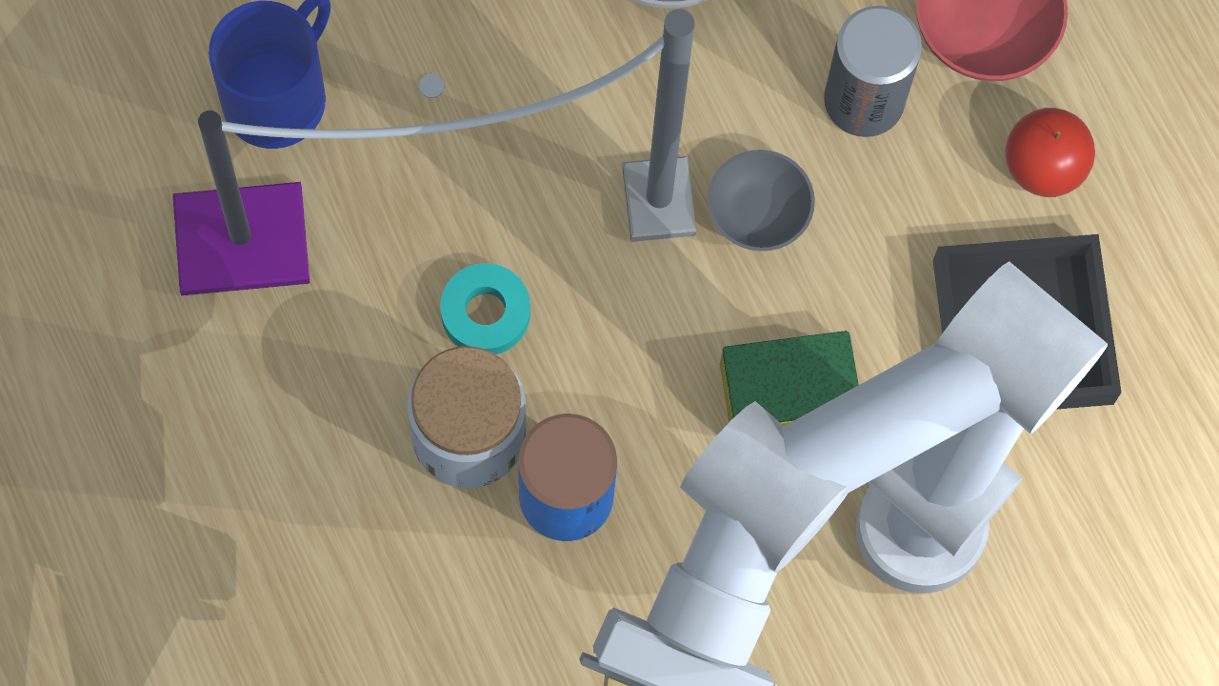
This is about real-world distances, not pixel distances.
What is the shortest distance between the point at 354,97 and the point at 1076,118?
581 mm

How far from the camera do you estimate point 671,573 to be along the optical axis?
79.77 inches

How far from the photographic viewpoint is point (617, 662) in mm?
2016

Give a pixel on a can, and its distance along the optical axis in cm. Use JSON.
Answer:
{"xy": [871, 70], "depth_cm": 241.2}

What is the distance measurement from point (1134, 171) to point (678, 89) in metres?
0.47

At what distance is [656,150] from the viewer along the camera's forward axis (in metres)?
2.37

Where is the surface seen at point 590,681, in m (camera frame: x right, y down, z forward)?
(-0.014, 0.260, 2.388)

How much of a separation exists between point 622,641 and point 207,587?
50.3cm

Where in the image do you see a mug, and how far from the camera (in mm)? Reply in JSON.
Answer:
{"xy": [269, 68], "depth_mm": 2527}

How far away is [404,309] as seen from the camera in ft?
8.11

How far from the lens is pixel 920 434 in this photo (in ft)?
6.56

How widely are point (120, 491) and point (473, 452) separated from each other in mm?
294

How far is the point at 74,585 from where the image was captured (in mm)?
2400

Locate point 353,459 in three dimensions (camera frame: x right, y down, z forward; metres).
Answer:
(-0.200, 0.091, 2.436)

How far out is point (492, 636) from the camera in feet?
7.86

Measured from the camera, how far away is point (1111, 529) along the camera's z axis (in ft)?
7.99

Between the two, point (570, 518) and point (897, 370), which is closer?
point (897, 370)

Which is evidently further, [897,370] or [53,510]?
[53,510]

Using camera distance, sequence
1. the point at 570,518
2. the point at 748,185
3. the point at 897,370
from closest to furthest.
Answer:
the point at 897,370
the point at 570,518
the point at 748,185
